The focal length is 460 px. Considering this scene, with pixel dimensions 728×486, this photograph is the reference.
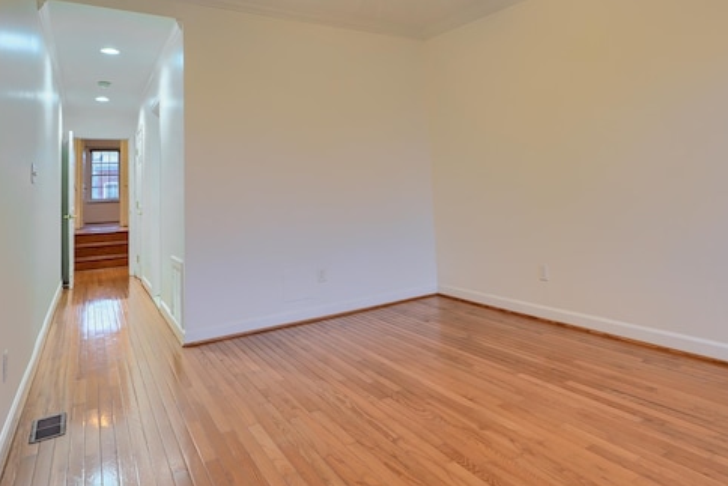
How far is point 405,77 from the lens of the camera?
4.55 m

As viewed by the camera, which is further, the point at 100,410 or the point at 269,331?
the point at 269,331

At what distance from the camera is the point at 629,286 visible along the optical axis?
309 cm

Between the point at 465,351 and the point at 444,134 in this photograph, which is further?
the point at 444,134

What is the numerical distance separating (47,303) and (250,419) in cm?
290

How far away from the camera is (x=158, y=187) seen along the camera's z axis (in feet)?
16.3

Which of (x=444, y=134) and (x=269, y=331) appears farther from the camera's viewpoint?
(x=444, y=134)

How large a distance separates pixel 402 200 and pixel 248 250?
1595mm

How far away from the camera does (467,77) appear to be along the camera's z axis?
13.7ft

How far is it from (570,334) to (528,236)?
86cm

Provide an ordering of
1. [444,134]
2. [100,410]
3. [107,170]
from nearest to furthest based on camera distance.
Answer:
1. [100,410]
2. [444,134]
3. [107,170]

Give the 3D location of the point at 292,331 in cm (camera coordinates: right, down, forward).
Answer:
(-56, 71, 378)

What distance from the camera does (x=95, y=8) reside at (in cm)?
332

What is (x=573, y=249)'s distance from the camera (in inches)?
134

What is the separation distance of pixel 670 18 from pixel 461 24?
1.90m

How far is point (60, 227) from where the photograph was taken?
573cm

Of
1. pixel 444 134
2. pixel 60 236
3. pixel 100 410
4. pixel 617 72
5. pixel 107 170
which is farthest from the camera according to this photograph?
pixel 107 170

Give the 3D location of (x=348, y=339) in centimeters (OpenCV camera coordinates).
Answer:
(-11, 72, 350)

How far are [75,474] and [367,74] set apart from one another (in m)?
3.65

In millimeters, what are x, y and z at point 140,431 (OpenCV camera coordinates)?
(-1042, 881, 2266)

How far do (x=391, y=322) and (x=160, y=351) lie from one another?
176 centimetres

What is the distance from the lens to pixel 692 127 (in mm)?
2646

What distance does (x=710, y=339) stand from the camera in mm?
2688
